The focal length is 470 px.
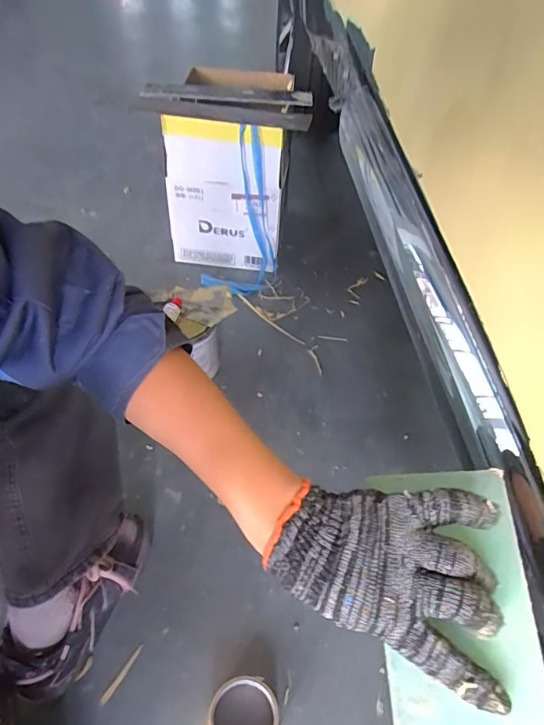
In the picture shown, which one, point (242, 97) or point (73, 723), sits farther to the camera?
point (242, 97)

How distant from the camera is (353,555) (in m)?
0.29

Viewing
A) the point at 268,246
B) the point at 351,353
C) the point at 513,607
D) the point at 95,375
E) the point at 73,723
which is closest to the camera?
the point at 513,607

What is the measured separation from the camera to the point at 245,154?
1.04 metres

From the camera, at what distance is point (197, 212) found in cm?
116.2

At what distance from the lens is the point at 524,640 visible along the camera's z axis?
0.30 m

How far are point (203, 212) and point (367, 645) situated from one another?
96.4 cm

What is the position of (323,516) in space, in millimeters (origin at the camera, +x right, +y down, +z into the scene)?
(35, 105, 319)

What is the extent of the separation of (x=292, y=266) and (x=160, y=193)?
72.0cm

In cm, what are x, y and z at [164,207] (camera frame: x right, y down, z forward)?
(-37.6, -54.2, 165.3)

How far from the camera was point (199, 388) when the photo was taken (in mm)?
368

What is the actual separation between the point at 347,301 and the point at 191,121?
53.4 cm

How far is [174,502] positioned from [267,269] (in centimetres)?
66.5

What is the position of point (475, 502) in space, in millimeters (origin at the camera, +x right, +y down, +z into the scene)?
(132, 91, 305)

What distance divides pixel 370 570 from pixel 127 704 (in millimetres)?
512

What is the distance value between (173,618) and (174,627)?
1.3cm

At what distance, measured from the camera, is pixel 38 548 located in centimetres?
51.5

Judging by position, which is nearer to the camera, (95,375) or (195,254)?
(95,375)

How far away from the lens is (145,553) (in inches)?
28.72

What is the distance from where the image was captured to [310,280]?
1.24 metres

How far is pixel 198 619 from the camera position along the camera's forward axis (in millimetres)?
670

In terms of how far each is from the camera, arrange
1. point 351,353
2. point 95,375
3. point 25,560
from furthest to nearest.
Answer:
1. point 351,353
2. point 25,560
3. point 95,375

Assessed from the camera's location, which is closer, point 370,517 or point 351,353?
point 370,517
